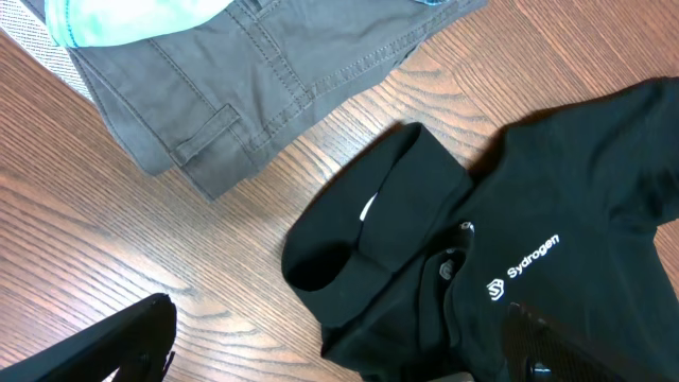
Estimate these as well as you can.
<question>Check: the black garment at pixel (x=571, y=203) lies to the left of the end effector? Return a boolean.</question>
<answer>false</answer>
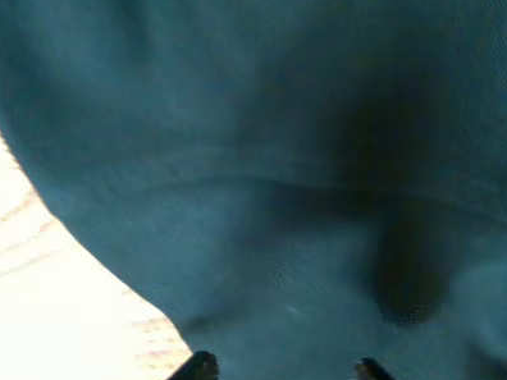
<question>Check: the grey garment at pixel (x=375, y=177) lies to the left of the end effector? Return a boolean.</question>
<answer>false</answer>
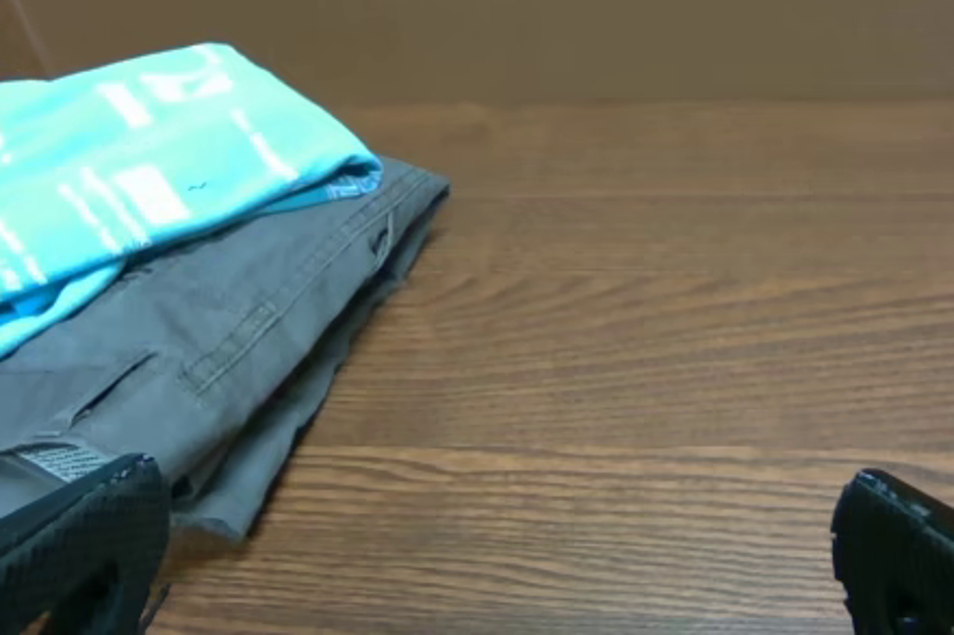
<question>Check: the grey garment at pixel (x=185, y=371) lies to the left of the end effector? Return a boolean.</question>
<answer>true</answer>
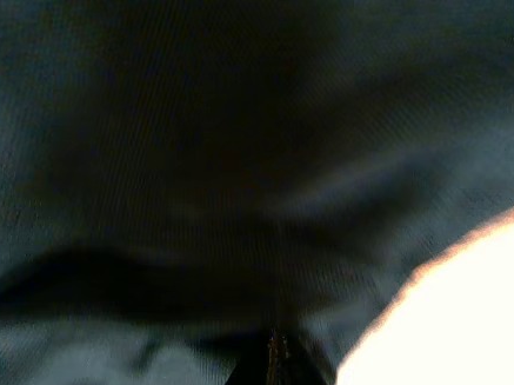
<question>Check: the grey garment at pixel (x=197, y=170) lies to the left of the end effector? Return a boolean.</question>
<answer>true</answer>
